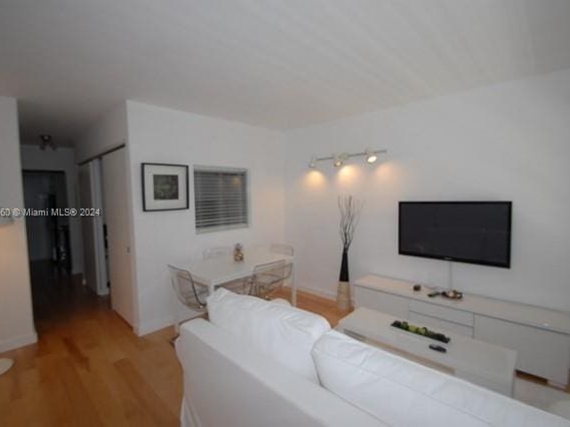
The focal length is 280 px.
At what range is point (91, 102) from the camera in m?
2.92

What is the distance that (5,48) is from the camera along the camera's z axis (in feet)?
6.05

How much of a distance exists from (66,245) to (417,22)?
6802mm

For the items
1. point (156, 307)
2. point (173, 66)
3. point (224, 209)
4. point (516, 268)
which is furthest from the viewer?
point (224, 209)

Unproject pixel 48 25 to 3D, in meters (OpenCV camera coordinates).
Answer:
(-1.36, -1.08, 1.62)

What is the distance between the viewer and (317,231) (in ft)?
13.9

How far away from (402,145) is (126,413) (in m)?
3.58

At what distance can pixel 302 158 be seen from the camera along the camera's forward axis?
434 centimetres

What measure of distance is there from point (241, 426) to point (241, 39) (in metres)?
2.14

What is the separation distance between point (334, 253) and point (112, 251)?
2.96 meters

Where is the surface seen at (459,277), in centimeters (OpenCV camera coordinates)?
(183, 68, 300)

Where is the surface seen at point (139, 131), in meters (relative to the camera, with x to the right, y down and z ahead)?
(-1.53, -0.87, 2.97)

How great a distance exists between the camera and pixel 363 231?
3712 millimetres

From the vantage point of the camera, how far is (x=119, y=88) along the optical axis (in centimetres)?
256

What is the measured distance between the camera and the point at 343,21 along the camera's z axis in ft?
5.48

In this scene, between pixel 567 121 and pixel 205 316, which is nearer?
pixel 567 121

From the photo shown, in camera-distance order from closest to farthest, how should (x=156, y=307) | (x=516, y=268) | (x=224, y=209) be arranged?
(x=516, y=268) < (x=156, y=307) < (x=224, y=209)

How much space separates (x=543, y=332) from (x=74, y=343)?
14.0 feet

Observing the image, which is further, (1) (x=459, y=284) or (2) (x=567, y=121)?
(1) (x=459, y=284)

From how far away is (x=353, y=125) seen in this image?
3.71 m

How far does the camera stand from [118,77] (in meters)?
2.33

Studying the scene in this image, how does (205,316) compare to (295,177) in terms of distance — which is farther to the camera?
(295,177)

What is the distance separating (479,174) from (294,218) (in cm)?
251
